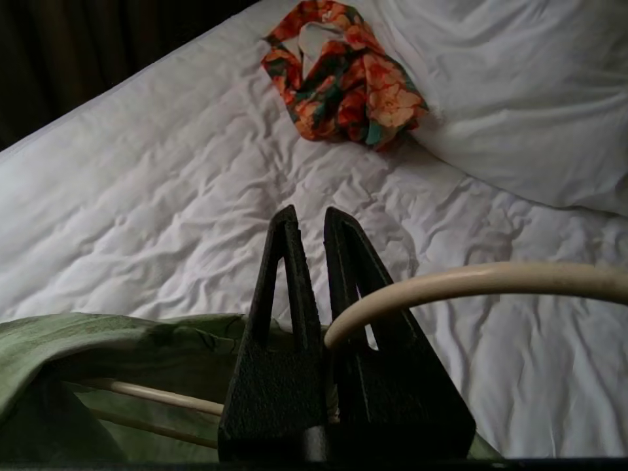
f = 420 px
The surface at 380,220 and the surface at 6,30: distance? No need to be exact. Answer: 147 cm
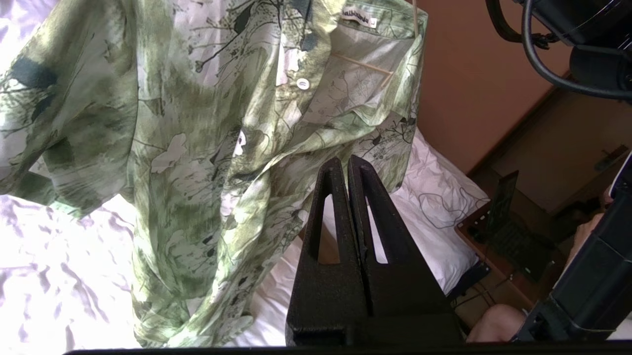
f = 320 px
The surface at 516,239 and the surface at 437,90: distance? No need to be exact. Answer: 148 cm
